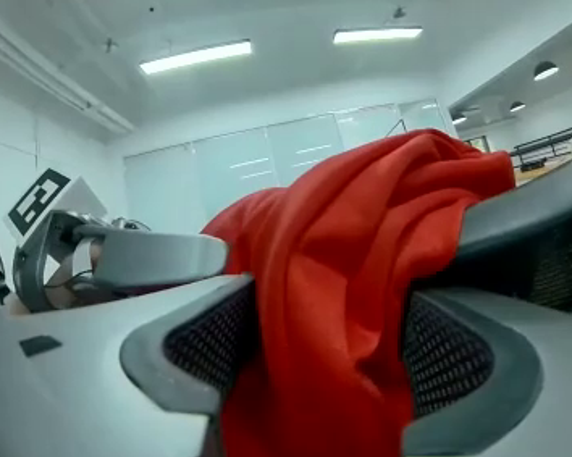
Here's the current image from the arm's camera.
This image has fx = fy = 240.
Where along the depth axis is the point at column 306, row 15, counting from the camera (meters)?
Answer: Around 2.424 m.
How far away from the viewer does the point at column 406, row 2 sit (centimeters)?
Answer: Roughly 224.4 cm from the viewpoint.
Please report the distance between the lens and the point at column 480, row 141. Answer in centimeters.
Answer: About 582.1 cm.
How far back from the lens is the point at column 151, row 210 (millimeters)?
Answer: The depth is 3540 mm.
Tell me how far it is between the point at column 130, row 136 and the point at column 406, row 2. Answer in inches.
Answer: About 188.7 in.
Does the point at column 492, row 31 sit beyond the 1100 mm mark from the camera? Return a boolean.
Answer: True
